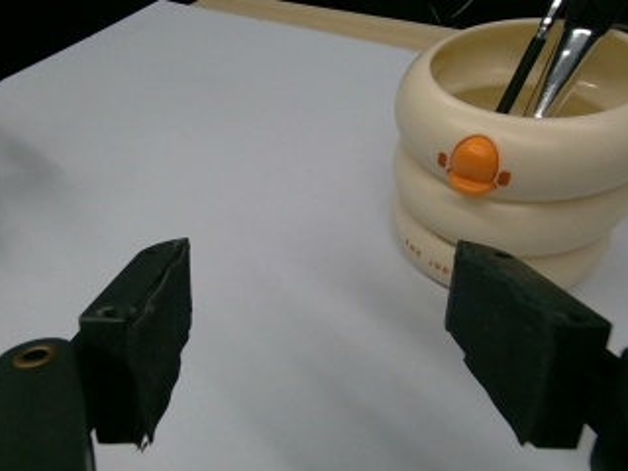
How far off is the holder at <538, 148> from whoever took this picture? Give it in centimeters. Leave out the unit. 14.7
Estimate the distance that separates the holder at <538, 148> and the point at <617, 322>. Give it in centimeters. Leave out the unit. 10.5
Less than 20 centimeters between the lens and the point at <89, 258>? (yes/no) no
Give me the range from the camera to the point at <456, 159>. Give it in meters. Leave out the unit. 0.157
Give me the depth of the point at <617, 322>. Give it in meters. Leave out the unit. 0.201
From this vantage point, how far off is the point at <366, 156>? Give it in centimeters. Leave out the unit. 30.3
